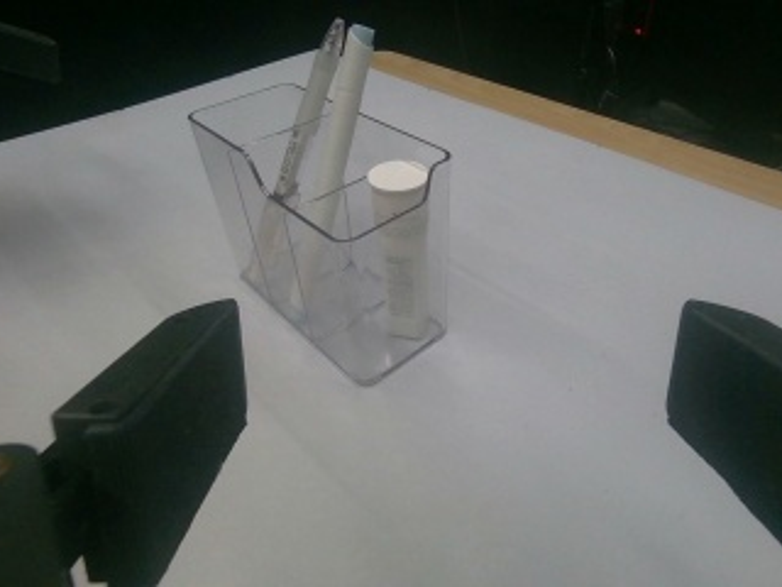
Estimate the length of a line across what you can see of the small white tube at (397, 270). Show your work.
Physical size ≈ 7.9 cm
Edge pixels: (396, 162), (399, 336)
Size in pixels = √((399 - 396)² + (336 - 162)²) = 174 px
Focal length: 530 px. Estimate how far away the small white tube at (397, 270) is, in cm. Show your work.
Distance = focal length × physical size / size in pixels = 530 × 7.9 / 174 = 24.1 cm
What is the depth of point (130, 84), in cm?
85.3
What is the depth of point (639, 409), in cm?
24.2
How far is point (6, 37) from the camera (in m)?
0.32
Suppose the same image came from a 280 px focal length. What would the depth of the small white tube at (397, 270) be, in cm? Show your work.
Distance = focal length × physical size / size in pixels = 280 × 7.9 / 174 = 12.7 cm
